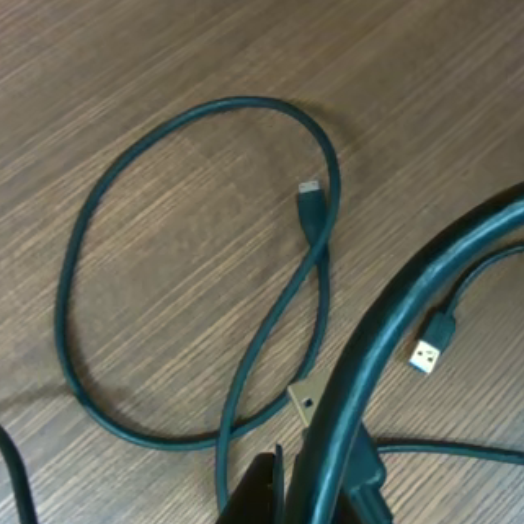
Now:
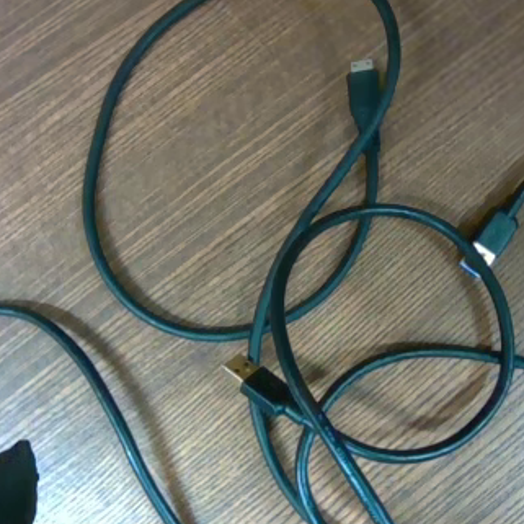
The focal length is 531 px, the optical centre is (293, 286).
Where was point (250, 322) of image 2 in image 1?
[217, 429]
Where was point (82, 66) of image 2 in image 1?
[54, 196]
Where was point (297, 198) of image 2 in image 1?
[257, 308]
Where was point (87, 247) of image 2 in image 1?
[58, 365]
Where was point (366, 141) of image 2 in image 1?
[317, 252]
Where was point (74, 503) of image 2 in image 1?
out of view
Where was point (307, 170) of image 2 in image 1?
[265, 282]
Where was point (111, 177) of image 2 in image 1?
[82, 297]
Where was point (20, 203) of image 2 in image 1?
out of view
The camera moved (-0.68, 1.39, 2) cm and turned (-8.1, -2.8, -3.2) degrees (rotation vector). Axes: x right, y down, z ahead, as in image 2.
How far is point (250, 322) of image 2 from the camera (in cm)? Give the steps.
In image 1: (217, 429)
Lens distortion: small
Without the rotation = (217, 429) rotated by (8.1, 2.8, 3.2) degrees = (239, 347)
Disparity in y = 347 - 322 = 25 px
Pixels from centre = 347 - 286 = 61 px
Depth = (focal length · move down - pixels from centre · move ahead) / disparity = (531 · 1.39 - 61 · 2) / 25 = (738.09 - 122) / 25 = 616.09 / 25 = 24.6 cm
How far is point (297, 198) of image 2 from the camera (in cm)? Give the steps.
In image 1: (257, 308)
Lens distortion: small
Without the rotation = (257, 308) rotated by (8.1, 2.8, 3.2) degrees = (284, 231)
Disparity in y = 231 - 198 = 33 px
Pixels from centre = 231 - 286 = -55 px
Depth = (focal length · move down - pixels from centre · move ahead) / disparity = (531 · 1.39 - (-55) · 2) / 33 = (738.09 - (-110)) / 33 = 848.09 / 33 = 25.7 cm
